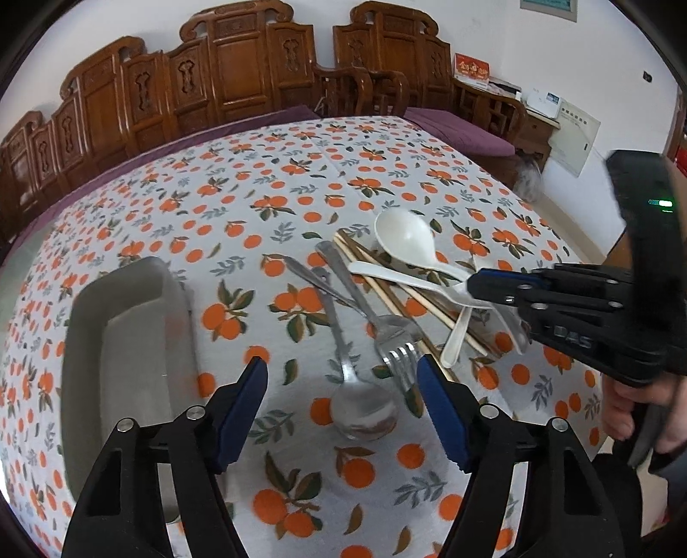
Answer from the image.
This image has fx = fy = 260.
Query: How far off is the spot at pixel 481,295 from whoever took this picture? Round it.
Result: 17 centimeters.
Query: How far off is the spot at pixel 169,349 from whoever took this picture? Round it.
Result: 14 centimeters.
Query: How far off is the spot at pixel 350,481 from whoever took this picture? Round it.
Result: 14 centimeters.
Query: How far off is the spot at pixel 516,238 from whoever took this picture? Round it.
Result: 30 centimeters.
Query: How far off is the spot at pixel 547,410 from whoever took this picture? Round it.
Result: 16 centimeters.
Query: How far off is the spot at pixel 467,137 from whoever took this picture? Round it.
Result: 81 centimeters.
